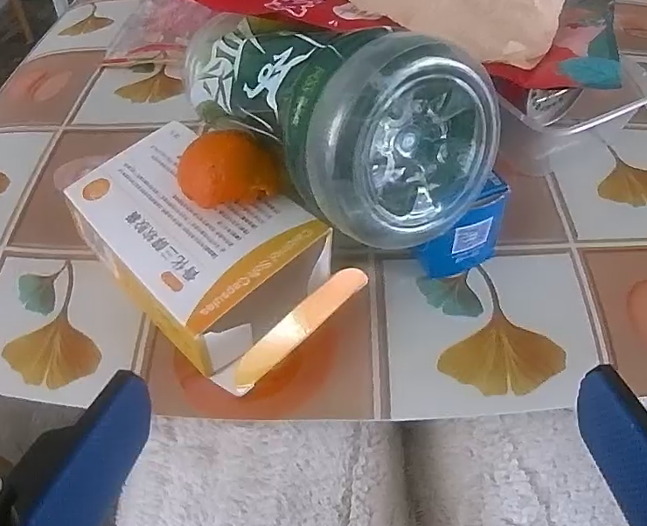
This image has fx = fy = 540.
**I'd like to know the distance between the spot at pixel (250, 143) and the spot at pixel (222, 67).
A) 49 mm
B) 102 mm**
A)

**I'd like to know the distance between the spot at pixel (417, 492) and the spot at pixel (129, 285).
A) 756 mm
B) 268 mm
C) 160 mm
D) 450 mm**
C)

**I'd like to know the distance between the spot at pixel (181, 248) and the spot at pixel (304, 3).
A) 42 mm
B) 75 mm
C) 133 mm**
C)

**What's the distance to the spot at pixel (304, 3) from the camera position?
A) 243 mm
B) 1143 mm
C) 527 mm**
A)

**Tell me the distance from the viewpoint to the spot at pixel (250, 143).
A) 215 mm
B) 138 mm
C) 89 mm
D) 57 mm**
A)

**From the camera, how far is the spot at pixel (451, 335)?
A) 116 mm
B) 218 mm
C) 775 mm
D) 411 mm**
B)

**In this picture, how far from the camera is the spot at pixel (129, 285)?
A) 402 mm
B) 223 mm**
B)

